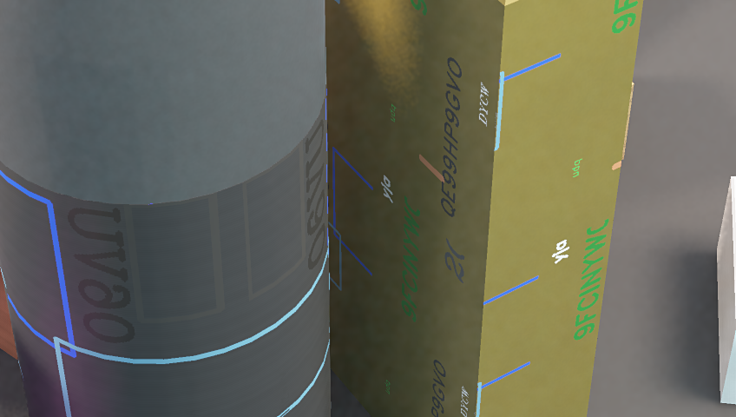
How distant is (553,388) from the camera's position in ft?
1.539

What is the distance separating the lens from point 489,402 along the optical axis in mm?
455

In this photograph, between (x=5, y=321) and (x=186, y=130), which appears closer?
(x=186, y=130)

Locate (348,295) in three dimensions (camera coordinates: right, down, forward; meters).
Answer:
(-0.005, 0.024, 0.496)

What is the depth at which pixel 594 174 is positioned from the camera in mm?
421

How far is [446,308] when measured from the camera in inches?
17.54

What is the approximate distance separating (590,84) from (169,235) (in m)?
0.100

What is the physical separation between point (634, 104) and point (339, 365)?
15.9 cm

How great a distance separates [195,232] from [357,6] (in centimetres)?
8.2

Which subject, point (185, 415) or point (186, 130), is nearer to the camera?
point (186, 130)

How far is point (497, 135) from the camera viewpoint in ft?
1.284

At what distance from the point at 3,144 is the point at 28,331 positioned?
0.059 metres

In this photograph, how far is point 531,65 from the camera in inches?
15.10

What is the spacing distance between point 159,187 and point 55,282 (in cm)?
4.1

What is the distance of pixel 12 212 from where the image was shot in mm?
379

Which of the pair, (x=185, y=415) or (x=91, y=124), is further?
(x=185, y=415)

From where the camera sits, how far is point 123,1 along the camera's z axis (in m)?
0.333

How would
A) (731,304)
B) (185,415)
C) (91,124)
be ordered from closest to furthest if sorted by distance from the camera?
(91,124) → (185,415) → (731,304)

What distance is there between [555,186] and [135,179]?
10.6cm

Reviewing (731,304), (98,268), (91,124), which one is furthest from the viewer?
(731,304)

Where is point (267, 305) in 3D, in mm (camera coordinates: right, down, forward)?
(-22, 21, 396)

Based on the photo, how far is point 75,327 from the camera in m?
0.392

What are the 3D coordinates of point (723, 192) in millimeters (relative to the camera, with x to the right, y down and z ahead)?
(115, -5, 586)
